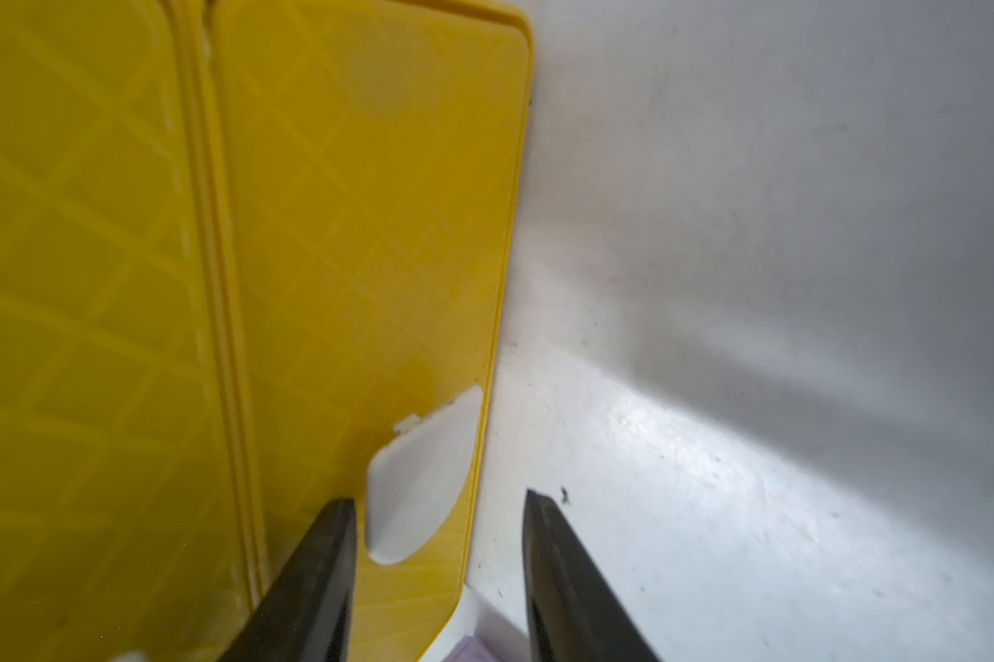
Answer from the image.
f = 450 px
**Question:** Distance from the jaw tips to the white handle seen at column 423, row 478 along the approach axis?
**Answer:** 1.5 cm

